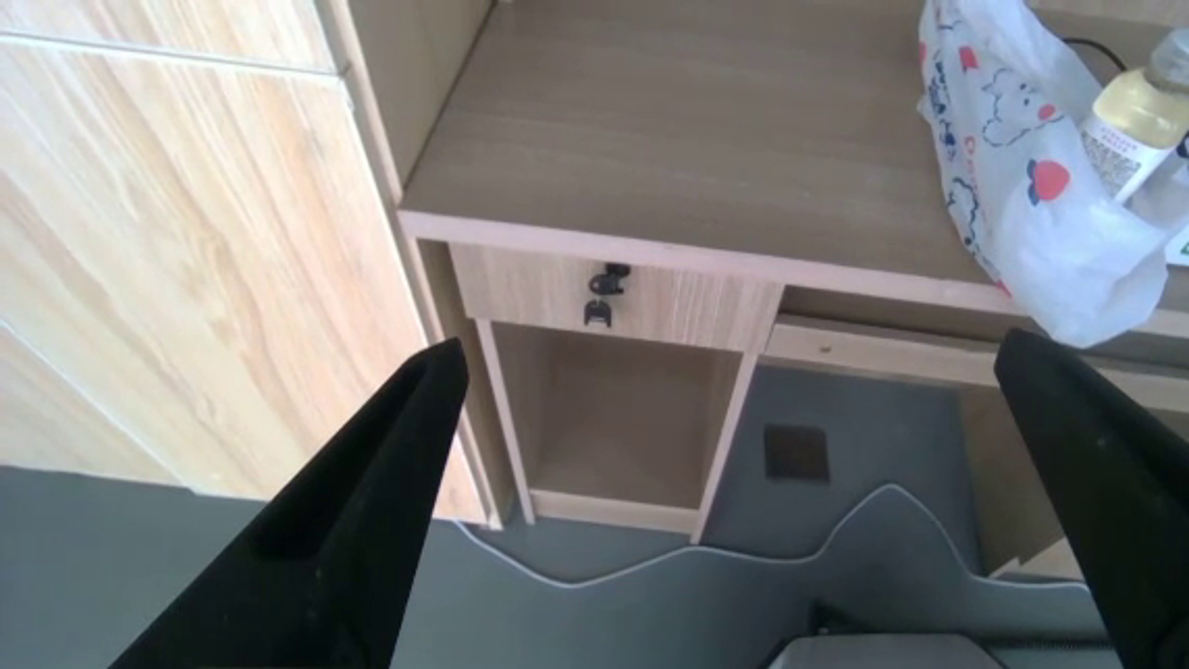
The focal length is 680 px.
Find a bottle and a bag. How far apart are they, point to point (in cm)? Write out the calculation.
Bottle: at (1138, 123), depth ~ 44.5 cm
Bag: at (1065, 248), depth ~ 43.3 cm
Offset across the image ~ 10.3 cm
Depth offset = 44.5 - 43.3 = 1.2 cm
Straight-line distance = sqrt(offset across the image**2 + depth offset**2) = sqrt(10.3**2 + 1.2**2) = 10.4 cm
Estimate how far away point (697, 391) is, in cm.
109.5
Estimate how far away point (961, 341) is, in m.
0.61
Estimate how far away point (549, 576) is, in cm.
104.1
